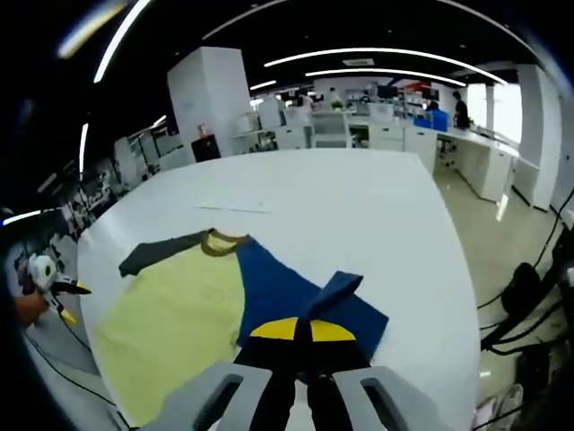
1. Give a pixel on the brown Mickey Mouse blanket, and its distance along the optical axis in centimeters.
no brown Mickey Mouse blanket in this image
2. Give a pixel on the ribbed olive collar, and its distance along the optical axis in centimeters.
x=220, y=242, 38 cm
